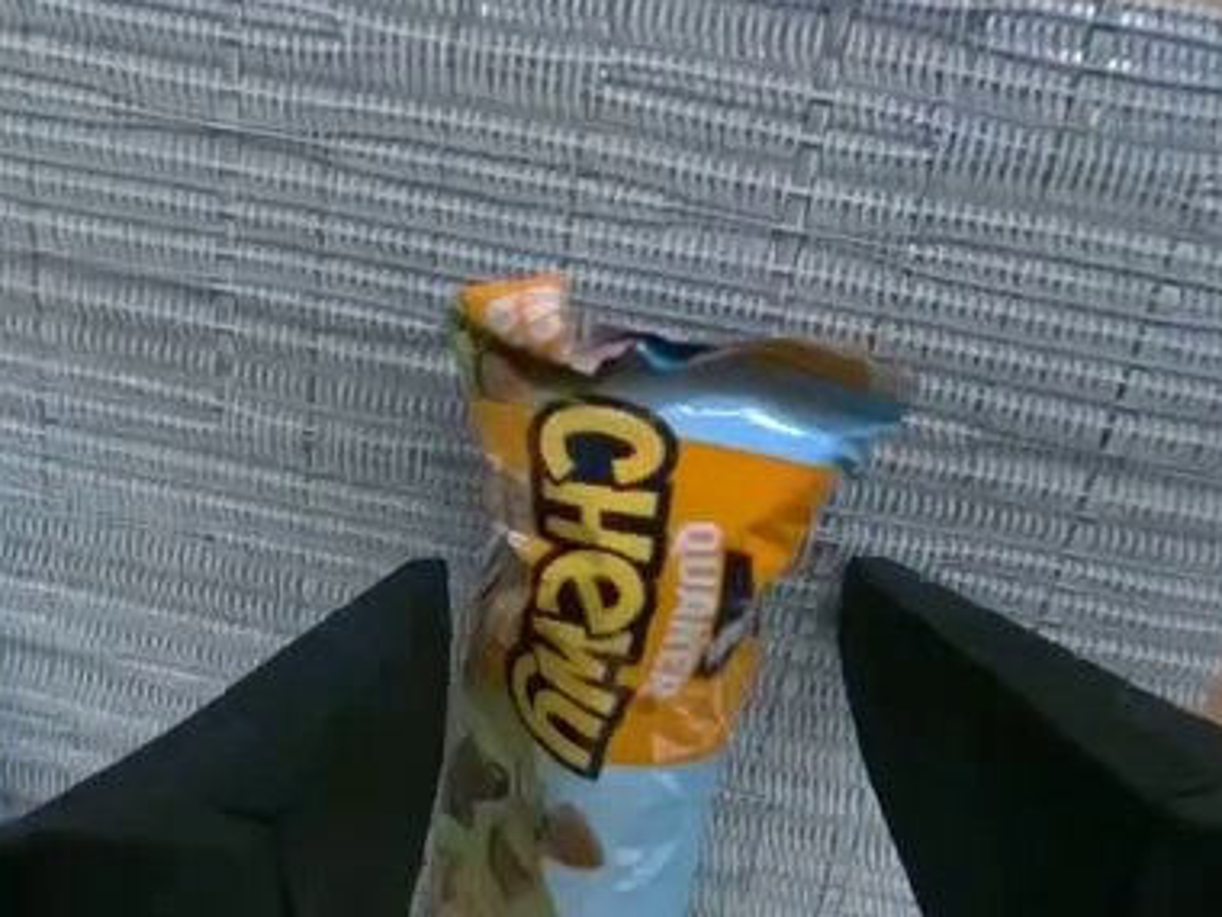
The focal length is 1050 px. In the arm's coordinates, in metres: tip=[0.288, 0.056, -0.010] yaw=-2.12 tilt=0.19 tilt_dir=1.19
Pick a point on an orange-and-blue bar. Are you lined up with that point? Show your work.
Orange-and-blue bar: at (612, 638)
Going straight down, the gripper lands at: (646, 596)
Offset right in the image ≈ -0.001 m
Offset up in the image ≈ 0.008 m (as if seen from straight overhead; perspective puts the point's pixel below the landing spot)
Image right, in the arm's axes = (cos(yaw), sin(yaw)) = (cos(-2.12), sin(-2.12)) = (-0.522, -0.853)
Image up, in the arm's axes = (-sin(yaw), cos(yaw)) = (0.853, -0.522)
Move = offset right × image right + offset up × image up = -0.001 × (-0.522, -0.853) + 0.008 × (0.853, -0.522) = (0.007, -0.003) m
New position = tip + move = (0.288, 0.056) + (0.007, -0.003) = (0.295, 0.053) m
Distance to move = √(0.007² + (-0.003)²) = 0.008 m
Lined up (within 0.02 m)? 0.008 < 0.02, so yes
